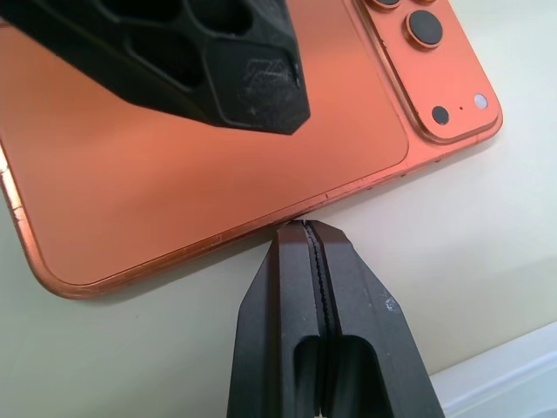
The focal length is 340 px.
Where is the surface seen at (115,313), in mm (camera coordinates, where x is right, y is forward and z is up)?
(-42, 90, -28)

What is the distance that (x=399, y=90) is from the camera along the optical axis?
110mm

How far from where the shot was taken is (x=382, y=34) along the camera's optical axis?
11.2 centimetres

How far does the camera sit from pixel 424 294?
0.104 meters

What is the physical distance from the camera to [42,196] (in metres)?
0.086

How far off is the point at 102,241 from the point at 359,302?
0.064 metres

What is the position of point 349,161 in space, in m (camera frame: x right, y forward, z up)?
(0.022, 0.098, 0.013)

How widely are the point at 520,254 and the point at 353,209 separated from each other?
0.060 metres

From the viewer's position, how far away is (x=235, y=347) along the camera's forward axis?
0.060m

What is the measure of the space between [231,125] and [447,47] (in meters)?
0.095

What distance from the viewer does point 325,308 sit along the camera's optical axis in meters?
0.064

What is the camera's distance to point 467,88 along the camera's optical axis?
0.111 m

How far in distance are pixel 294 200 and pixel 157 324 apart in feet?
0.162

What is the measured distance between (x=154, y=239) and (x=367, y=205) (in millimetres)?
65

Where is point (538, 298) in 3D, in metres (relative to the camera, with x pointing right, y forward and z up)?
(0.085, 0.109, -0.029)

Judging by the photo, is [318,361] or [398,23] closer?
[318,361]

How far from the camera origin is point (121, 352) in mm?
89

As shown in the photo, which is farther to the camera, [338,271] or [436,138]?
[436,138]

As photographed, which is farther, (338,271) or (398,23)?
(398,23)

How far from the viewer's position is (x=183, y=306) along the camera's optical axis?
3.70 inches

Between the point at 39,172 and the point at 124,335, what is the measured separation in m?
0.047
